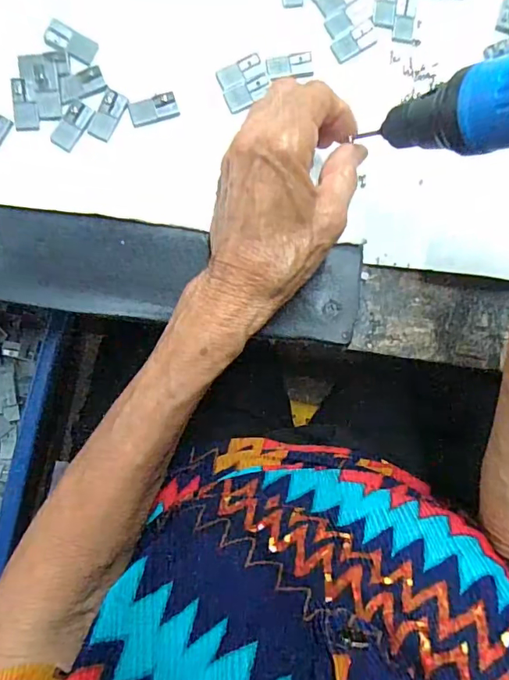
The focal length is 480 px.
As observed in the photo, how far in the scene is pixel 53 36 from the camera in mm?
268

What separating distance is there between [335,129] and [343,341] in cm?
11.3

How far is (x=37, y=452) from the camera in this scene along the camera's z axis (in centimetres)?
36.6

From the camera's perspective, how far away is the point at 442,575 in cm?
22.3

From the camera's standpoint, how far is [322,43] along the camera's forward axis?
0.942ft

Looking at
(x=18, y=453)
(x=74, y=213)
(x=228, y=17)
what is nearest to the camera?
(x=74, y=213)

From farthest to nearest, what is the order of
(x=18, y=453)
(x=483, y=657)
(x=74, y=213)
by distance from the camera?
(x=18, y=453) → (x=74, y=213) → (x=483, y=657)

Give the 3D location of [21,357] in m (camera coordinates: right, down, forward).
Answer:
(-0.201, 0.015, 0.416)

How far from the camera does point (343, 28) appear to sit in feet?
0.949

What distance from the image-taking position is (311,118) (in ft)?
0.705

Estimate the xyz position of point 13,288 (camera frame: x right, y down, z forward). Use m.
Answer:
(-0.126, -0.027, 0.253)

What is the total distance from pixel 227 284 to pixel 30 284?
108mm

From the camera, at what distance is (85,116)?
0.888 feet

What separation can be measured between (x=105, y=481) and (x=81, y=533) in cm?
2.6

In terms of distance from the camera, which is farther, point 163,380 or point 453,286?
point 453,286

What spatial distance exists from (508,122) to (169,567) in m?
0.237

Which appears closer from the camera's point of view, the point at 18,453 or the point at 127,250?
the point at 127,250

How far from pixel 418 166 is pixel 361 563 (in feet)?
0.733

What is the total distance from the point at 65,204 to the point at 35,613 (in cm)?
20.0

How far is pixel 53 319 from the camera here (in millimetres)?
367

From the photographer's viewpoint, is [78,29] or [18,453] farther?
[18,453]

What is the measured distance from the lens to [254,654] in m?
0.190

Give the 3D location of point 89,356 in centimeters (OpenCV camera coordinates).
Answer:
(-13.3, 1.3, 38.8)
